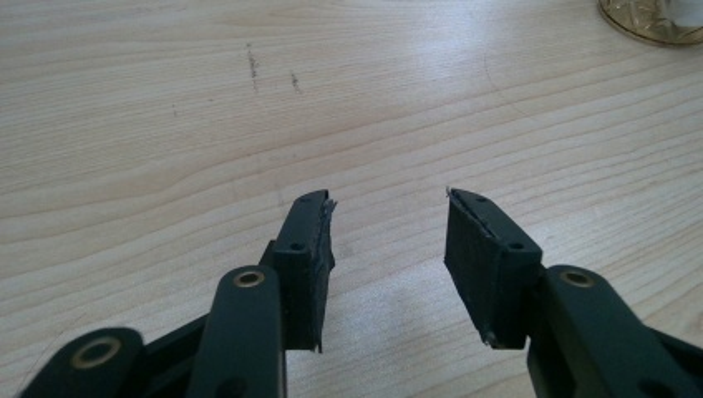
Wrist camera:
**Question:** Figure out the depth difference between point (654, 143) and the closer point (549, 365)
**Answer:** Approx. 11.3 cm

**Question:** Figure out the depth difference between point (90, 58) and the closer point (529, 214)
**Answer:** Approx. 4.3 cm

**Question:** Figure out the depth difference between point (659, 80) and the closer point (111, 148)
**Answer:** Approx. 3.4 cm

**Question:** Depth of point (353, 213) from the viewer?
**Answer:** Approx. 15.5 cm

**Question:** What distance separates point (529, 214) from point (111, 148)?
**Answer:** Approx. 19.4 cm

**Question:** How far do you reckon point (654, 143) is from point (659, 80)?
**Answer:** Approx. 5.1 cm

